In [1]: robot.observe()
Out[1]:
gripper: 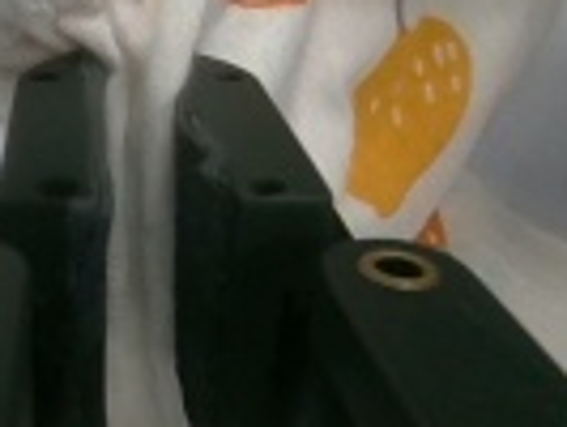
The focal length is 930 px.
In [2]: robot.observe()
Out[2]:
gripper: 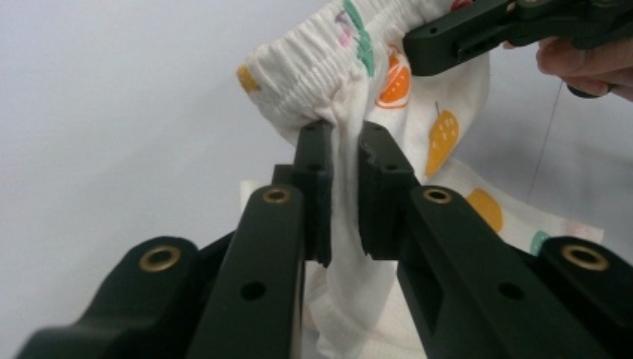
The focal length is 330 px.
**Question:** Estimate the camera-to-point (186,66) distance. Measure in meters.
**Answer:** 0.214 m

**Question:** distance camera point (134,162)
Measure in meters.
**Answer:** 0.172 m

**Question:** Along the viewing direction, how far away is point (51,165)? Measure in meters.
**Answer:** 0.161 m

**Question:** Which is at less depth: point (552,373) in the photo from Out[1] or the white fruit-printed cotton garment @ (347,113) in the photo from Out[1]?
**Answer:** point (552,373) in the photo from Out[1]

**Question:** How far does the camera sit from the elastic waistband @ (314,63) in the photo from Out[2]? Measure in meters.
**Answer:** 0.099 m

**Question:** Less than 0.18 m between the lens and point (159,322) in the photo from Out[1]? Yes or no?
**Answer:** yes

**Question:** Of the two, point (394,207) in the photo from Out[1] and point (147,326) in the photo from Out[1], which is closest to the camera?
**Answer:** point (147,326) in the photo from Out[1]

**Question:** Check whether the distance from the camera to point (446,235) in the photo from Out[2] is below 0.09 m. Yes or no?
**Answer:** yes

